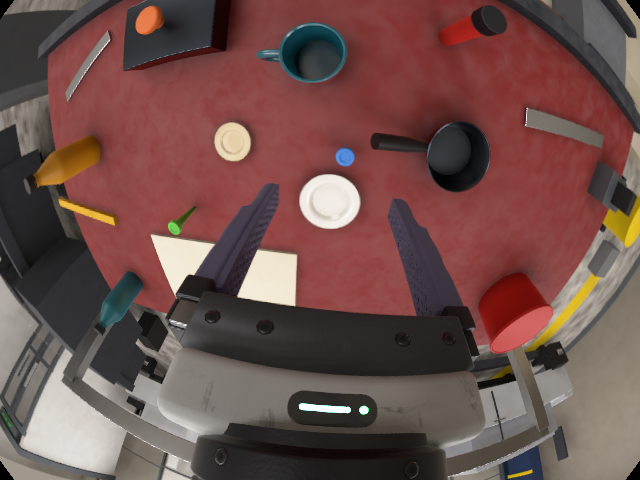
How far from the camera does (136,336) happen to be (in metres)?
1.454

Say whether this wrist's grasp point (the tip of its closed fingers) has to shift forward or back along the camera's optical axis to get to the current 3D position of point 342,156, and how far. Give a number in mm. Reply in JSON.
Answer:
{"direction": "forward", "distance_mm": 144}

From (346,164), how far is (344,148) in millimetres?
23

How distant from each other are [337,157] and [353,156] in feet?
0.073

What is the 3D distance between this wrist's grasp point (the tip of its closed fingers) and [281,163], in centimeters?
22.6

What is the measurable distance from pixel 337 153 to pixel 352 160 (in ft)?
0.075

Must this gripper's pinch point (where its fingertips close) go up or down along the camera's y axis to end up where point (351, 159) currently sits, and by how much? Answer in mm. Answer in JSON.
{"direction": "up", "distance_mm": 83}

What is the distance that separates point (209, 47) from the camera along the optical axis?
0.212m

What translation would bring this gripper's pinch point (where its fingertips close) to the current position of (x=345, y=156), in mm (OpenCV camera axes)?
(25, -87, 143)

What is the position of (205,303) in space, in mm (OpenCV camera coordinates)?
(-33, 18, 60)

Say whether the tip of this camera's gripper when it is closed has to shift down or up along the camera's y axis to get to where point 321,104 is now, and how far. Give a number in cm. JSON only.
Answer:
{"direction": "up", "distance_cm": 16.8}

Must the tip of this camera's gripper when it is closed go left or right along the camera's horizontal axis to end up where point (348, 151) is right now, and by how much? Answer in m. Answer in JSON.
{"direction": "right", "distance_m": 0.028}

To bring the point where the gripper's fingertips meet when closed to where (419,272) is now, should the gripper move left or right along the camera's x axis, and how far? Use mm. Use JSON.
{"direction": "right", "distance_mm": 35}

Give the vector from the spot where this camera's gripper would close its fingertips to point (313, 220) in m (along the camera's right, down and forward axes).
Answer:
(-0.022, -0.005, 0.235)

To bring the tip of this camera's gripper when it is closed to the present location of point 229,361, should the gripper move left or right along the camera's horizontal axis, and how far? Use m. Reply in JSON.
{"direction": "left", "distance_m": 0.032}

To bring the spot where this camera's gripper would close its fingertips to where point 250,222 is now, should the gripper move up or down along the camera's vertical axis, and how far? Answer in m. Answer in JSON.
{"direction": "down", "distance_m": 0.019}

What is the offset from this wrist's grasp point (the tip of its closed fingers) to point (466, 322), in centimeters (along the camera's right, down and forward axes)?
(4.4, 5.9, -9.4)

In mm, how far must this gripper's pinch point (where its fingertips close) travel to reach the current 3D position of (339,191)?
215

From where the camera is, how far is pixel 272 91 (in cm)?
29.1

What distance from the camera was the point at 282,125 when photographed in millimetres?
322
